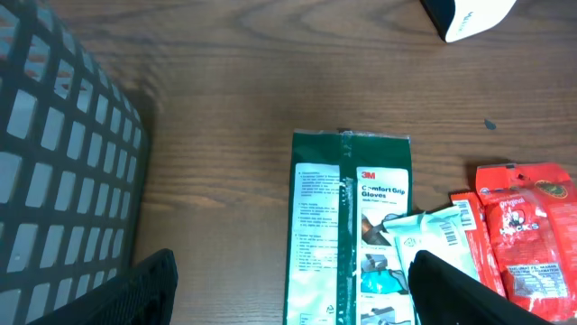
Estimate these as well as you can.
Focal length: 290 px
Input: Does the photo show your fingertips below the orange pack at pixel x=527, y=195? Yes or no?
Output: Yes.
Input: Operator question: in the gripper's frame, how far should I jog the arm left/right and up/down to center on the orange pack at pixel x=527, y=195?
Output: 24.8 centimetres right, 9.1 centimetres down.
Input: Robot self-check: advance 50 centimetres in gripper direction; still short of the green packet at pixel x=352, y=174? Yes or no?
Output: No.
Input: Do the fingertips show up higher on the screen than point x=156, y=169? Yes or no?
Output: No.
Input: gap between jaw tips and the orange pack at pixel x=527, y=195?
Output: Around 32.3 centimetres.
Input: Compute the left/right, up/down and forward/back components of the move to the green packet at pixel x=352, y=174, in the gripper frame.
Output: 7.0 centimetres right, 8.7 centimetres down, 22.3 centimetres forward.
